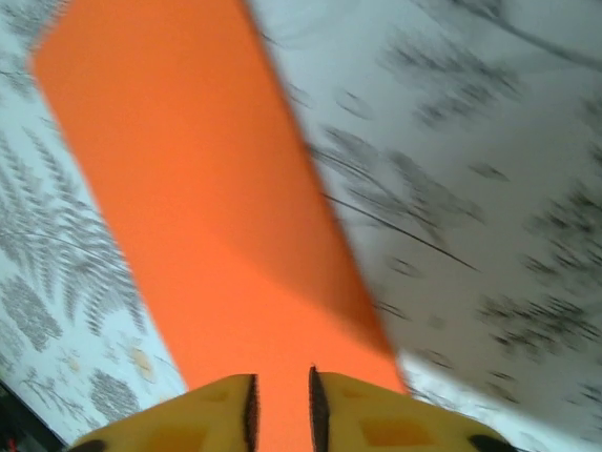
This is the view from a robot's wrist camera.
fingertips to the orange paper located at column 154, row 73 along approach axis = 0.05 meters.
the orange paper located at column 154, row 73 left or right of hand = Left.
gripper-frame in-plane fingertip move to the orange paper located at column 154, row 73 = Left by 0.04 meters and up by 0.06 meters.
